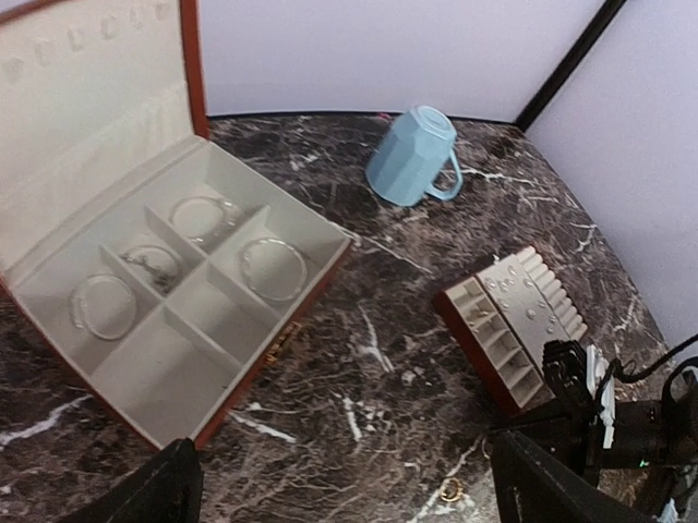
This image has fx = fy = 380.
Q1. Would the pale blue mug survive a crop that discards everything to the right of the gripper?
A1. no

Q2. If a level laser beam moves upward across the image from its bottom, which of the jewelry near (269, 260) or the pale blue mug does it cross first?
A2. the jewelry

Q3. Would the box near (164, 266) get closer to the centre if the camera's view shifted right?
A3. no

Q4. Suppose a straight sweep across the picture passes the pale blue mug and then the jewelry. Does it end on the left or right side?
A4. left

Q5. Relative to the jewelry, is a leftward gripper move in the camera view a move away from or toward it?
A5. toward

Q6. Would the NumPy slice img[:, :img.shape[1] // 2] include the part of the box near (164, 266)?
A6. yes

